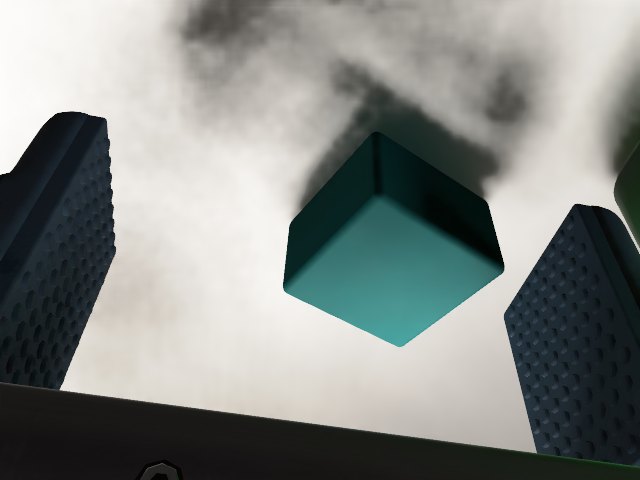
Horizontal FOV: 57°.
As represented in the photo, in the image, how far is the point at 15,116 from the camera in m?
0.15

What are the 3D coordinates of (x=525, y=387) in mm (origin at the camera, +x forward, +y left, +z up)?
(130, -45, -32)

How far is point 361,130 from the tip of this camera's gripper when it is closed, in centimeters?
3.1

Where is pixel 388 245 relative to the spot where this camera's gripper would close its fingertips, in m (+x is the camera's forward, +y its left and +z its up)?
(0.006, -0.013, -0.004)

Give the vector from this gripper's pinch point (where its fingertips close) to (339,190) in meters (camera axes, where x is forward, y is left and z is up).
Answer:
(0.016, -0.002, 0.010)

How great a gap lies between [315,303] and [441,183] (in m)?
0.04

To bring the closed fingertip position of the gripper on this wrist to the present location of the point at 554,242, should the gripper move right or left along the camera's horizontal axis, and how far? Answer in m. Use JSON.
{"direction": "right", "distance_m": 0.048}

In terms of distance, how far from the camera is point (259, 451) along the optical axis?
0.06 meters

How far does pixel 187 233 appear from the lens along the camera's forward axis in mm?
174

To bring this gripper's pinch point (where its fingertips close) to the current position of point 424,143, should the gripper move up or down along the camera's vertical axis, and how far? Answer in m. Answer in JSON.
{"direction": "up", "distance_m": 0.022}

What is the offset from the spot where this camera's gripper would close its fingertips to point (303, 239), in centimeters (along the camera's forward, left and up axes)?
(2.1, 0.7, -0.2)

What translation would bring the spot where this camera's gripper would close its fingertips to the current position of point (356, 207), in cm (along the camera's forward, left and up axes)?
(0.2, -0.6, 0.5)

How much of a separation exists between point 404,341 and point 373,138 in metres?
0.06

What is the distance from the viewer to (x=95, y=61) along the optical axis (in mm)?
137

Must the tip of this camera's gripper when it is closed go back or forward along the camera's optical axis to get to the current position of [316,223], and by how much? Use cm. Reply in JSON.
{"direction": "forward", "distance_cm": 1.9}

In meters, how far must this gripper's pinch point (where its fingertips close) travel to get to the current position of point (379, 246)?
0.01

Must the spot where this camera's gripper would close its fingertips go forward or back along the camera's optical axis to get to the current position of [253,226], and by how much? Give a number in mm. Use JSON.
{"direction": "forward", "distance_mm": 40}

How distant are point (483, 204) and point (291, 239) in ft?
0.17

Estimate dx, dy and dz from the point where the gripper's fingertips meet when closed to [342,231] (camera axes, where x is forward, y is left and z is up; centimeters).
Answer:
(0.4, -0.3, 0.0)

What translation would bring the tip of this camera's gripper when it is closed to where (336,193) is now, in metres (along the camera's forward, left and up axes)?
(0.016, -0.001, 0.009)
